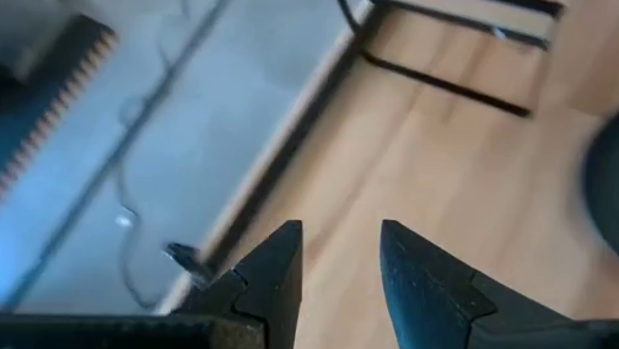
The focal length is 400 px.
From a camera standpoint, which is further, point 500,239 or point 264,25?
point 264,25

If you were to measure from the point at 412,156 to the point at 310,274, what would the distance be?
0.174m

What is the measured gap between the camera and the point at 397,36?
1.663 feet

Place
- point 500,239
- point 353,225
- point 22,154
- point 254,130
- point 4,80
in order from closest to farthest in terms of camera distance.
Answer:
point 500,239, point 353,225, point 254,130, point 22,154, point 4,80

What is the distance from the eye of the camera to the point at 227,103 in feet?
5.595

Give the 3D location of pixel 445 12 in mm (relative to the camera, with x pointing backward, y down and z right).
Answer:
(-325, -134, 112)

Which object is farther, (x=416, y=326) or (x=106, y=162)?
(x=106, y=162)

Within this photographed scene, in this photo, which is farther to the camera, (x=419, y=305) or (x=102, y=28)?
(x=102, y=28)

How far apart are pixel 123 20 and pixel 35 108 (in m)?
0.695

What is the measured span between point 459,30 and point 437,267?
47.4cm

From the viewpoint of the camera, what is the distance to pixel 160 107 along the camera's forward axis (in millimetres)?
1847

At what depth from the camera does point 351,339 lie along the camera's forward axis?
1.333 feet

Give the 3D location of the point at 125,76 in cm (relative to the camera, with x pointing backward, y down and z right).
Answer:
(-201.2, -49.7, -93.4)

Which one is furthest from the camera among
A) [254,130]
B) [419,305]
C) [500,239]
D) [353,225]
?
[254,130]

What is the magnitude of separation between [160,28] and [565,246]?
211.9 cm

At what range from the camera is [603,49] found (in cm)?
41.1

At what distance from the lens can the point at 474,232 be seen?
398 mm

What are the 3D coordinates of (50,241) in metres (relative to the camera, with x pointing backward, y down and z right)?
(-1.818, 0.307, -1.186)

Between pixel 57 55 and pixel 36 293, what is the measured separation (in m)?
1.349

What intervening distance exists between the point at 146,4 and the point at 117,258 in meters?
1.377

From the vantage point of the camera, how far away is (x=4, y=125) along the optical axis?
7.342ft

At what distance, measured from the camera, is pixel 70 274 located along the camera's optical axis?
1.718m

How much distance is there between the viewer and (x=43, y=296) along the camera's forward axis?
1.735 m
